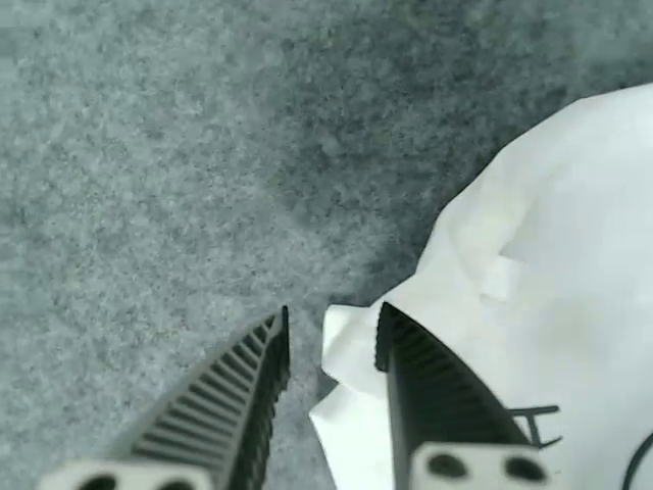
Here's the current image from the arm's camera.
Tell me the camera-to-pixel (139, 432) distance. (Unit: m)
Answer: That's 0.083 metres.
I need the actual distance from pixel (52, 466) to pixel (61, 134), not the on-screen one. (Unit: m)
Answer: Around 0.134 metres.
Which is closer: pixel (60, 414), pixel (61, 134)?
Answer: Pixel (61, 134) is closer.
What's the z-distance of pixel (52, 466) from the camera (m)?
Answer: The camera is 0.189 metres from pixel (52, 466).
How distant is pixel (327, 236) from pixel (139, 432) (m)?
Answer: Around 0.092 metres.
